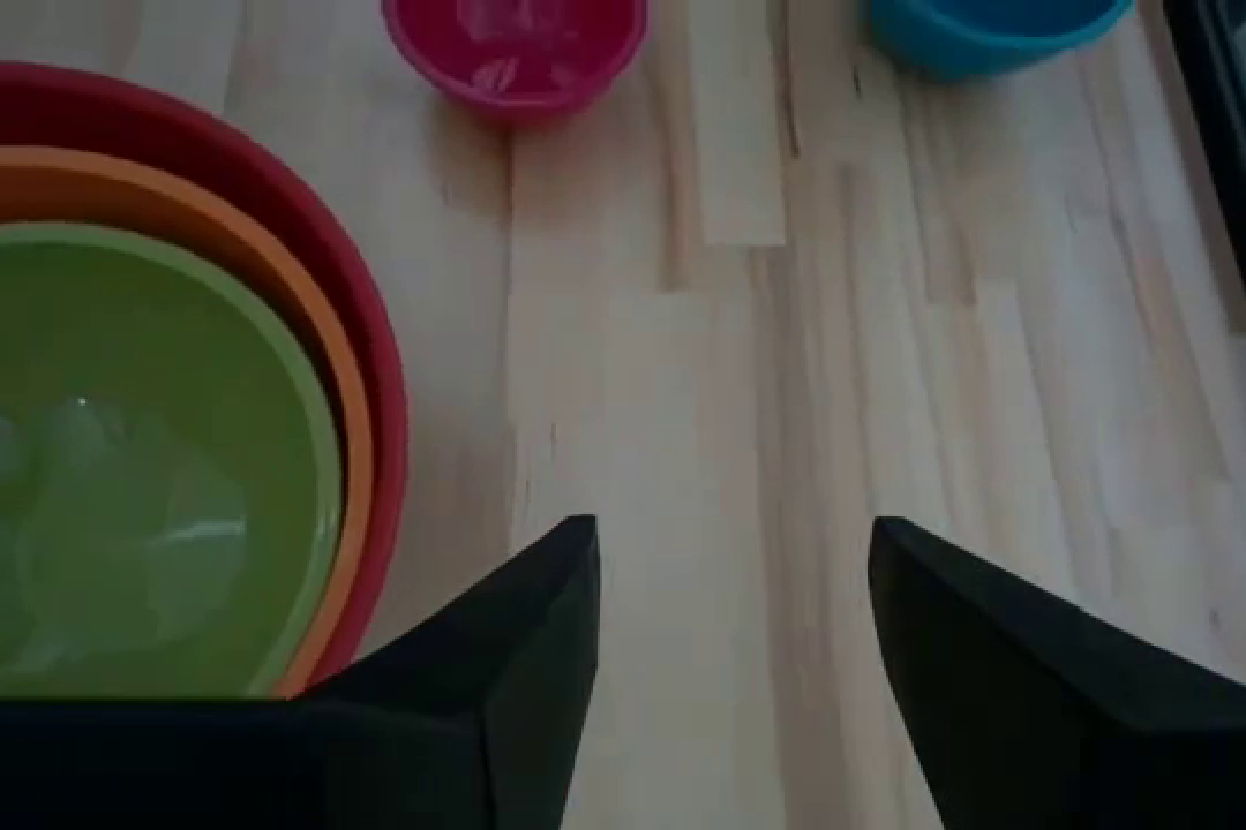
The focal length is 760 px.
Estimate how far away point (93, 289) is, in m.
0.250
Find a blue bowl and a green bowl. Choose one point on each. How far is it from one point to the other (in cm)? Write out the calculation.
Blue bowl: pixel (965, 38), depth ≈ 34.8 cm
Green bowl: pixel (130, 473), depth ≈ 27.6 cm
Difference in the image plane ≈ 39.2 cm
Depth difference = 34.8 − 27.6 = 7.2 cm
Straight-line distance = √(difference in the image plane² + depth difference²) = √(39.2² + 7.2²) = 39.9 cm
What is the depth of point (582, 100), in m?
0.337
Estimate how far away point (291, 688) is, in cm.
20.6
